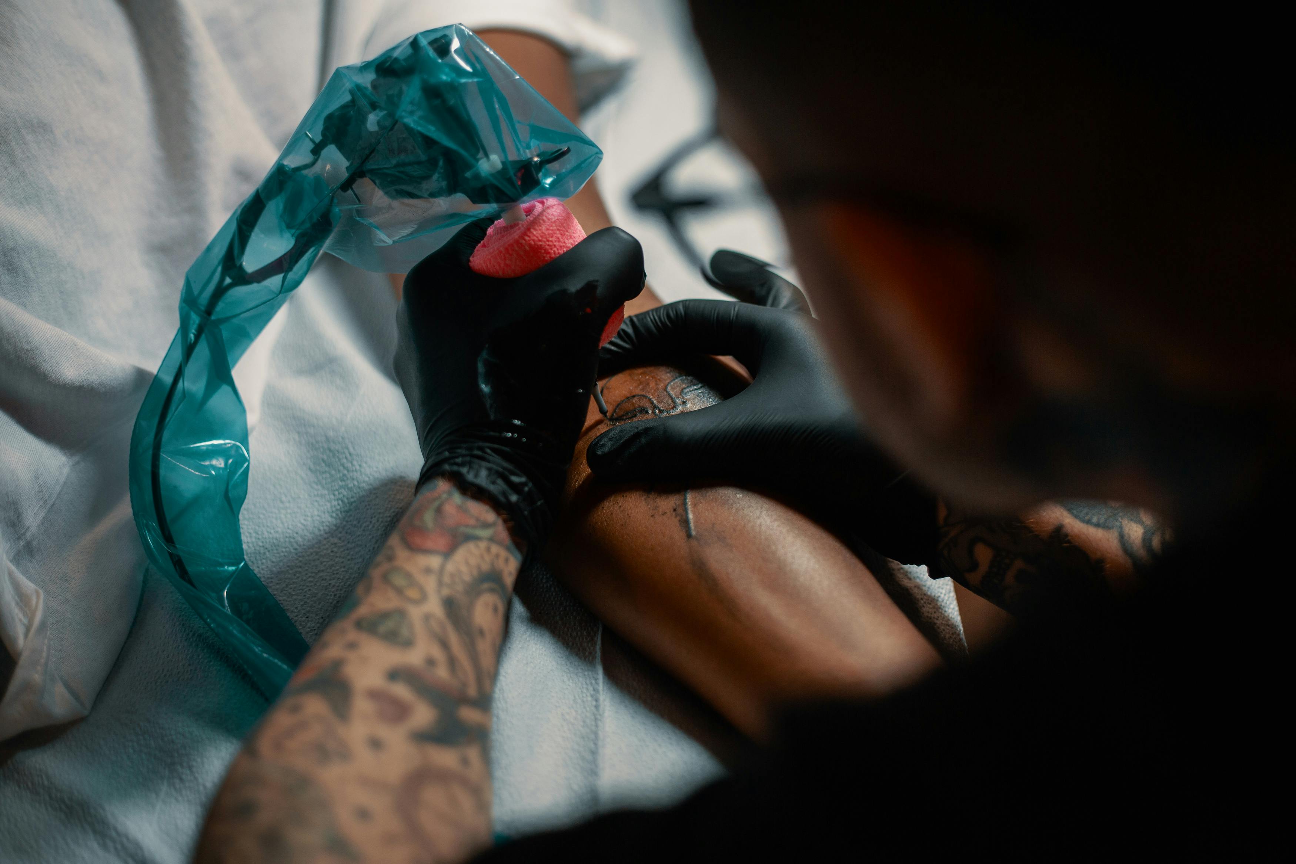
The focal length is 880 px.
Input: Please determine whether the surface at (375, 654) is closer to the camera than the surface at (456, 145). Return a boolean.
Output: True
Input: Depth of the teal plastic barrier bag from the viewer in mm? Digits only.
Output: 405
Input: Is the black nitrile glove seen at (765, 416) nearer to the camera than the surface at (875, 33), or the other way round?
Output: surface at (875, 33)
